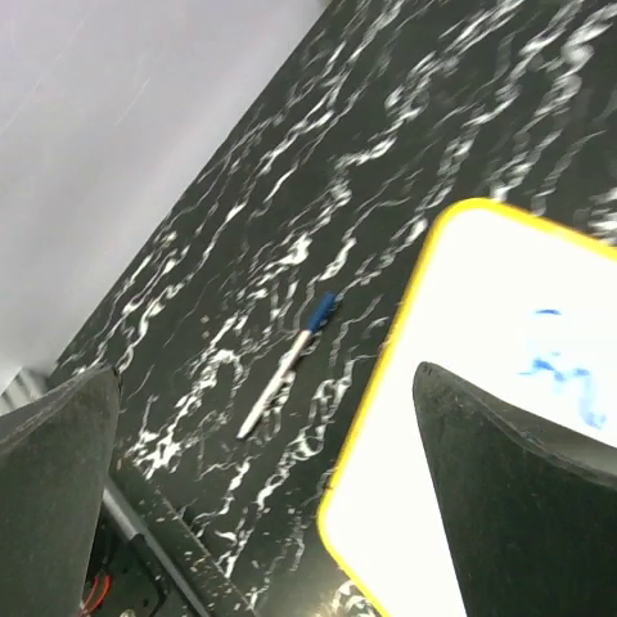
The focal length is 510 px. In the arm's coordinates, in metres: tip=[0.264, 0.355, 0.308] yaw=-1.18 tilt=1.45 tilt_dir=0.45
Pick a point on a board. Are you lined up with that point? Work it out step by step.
Board: pixel (555, 320)
Going straight down, the gripper lands at: (470, 527)
Gap right in the picture ≈ 0.086 m
Gap up in the picture ≈ 0.064 m
Picture right, in the arm's axes = (cos(yaw), sin(yaw)) = (cos(-1.18), sin(-1.18)) = (0.381, -0.925)
Picture up, in the arm's axes = (-sin(yaw), cos(yaw)) = (0.925, 0.381)
Move = gap right × picture right + gap up × picture up = 0.086 × (0.381, -0.925) + 0.064 × (0.925, 0.381) = (0.092, -0.055) m
New position = tip + move = (0.264, 0.355) + (0.092, -0.055) = (0.356, 0.300) m
Length of the move = √(0.092² + (-0.055)²) = 0.107 m
Lined up (within 0.02 m)? 0.107 ≥ 0.02, so no
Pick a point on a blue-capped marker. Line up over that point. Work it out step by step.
Blue-capped marker: pixel (318, 320)
Going straight down, the gripper lands at: (470, 527)
Gap right in the picture ≈ -0.100 m
Gap up in the picture ≈ 0.197 m
Picture right, in the arm's axes = (cos(yaw), sin(yaw)) = (cos(-1.18), sin(-1.18)) = (0.381, -0.925)
Picture up, in the arm's axes = (-sin(yaw), cos(yaw)) = (0.925, 0.381)
Move = gap right × picture right + gap up × picture up = -0.100 × (0.381, -0.925) + 0.197 × (0.925, 0.381) = (0.144, 0.168) m
New position = tip + move = (0.264, 0.355) + (0.144, 0.168) = (0.408, 0.523) m
Length of the move = √(0.144² + 0.168²) = 0.221 m
Lined up already (within 0.02 m)? 0.221 ≥ 0.02, so no
